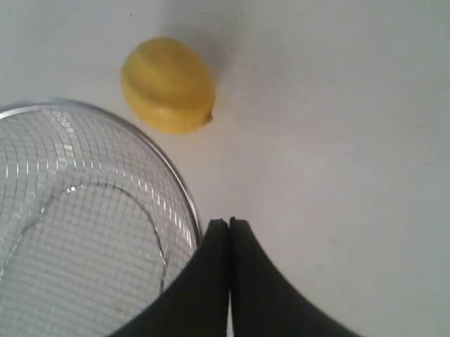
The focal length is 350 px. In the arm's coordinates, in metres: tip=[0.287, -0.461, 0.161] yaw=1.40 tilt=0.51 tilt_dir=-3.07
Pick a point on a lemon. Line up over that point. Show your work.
Lemon: at (167, 84)
Where the gripper would land: (250, 221)
Gap right in the picture ≈ -0.045 m
Gap up in the picture ≈ 0.084 m
Picture right, in the arm's axes = (cos(yaw), sin(yaw)) = (cos(1.40), sin(1.40)) = (0.170, 0.985)
Picture up, in the arm's axes = (-sin(yaw), cos(yaw)) = (-0.985, 0.170)
Move = gap right · picture right + gap up · picture up = -0.045 · (0.170, 0.985) + 0.084 · (-0.985, 0.170) = (-0.090, -0.030) m
Goal = tip + move = (0.287, -0.461) + (-0.090, -0.030) = (0.197, -0.491) m
Distance to move = √((-0.090)² + (-0.030)²) = 0.095 m
Lined up to begin with (within 0.02 m)? 0.095 ≥ 0.02, so no
